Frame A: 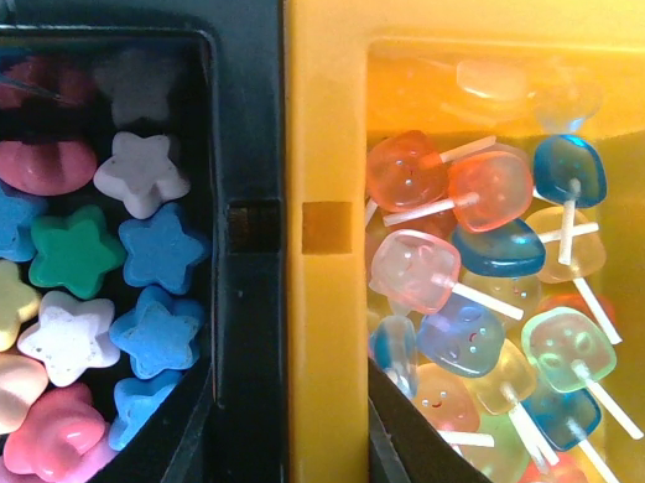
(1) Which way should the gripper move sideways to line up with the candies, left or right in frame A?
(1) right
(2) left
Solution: (2) left
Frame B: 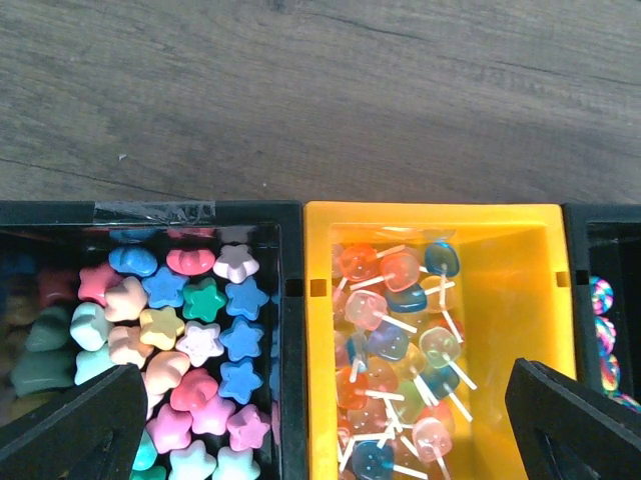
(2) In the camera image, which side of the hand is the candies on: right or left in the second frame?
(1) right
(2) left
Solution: (2) left
